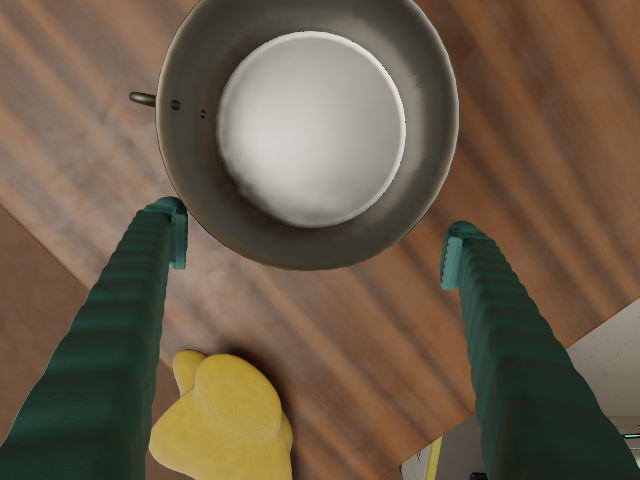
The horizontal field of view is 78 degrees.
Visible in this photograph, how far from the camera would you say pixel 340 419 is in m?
0.433

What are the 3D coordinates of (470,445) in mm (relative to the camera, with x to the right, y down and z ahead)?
(312, 425, 815)

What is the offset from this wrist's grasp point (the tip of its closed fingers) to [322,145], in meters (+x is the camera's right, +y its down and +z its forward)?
(0.005, -0.087, 0.061)

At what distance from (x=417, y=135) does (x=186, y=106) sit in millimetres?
179

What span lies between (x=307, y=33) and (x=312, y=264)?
21.2 centimetres

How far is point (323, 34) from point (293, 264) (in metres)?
0.213

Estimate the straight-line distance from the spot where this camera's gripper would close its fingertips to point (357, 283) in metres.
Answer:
0.113

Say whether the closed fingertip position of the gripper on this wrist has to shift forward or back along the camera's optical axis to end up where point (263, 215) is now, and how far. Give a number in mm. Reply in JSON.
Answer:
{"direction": "forward", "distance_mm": 72}

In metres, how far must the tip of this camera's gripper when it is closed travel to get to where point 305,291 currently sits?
0.111

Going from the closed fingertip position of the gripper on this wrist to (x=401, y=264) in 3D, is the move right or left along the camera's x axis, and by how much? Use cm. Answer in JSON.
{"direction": "right", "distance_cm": 8.5}

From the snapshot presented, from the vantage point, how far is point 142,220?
23.9cm

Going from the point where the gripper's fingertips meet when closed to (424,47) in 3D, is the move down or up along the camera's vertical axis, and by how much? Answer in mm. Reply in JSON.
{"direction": "up", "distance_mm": 119}

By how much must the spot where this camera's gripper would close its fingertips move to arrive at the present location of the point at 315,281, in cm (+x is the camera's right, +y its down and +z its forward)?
(-0.2, 4.3, 9.5)

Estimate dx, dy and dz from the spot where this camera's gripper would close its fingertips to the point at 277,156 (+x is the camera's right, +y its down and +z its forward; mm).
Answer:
(-37, -77, 62)

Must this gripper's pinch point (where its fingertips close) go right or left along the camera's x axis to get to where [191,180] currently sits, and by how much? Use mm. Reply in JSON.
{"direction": "left", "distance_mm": 85}

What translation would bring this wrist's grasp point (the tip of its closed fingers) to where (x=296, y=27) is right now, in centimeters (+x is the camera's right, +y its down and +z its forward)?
(-1.7, -17.7, 2.7)

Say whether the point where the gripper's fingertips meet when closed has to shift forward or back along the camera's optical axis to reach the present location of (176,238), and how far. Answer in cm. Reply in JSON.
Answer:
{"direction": "back", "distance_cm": 4.5}

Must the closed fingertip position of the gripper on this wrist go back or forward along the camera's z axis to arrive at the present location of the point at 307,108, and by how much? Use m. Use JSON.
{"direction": "forward", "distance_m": 0.053}

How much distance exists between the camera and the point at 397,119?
0.359 m

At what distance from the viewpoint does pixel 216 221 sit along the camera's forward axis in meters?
0.266
